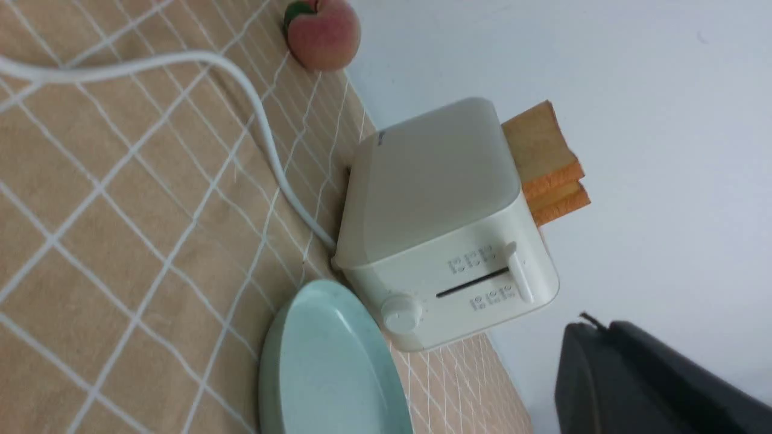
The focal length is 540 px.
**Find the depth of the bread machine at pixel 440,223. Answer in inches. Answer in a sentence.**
Relative to the camera, the bread machine at pixel 440,223 sits at a depth of 16.3 inches.

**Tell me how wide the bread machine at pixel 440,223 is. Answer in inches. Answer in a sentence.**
The real-world width of the bread machine at pixel 440,223 is close to 6.2 inches.

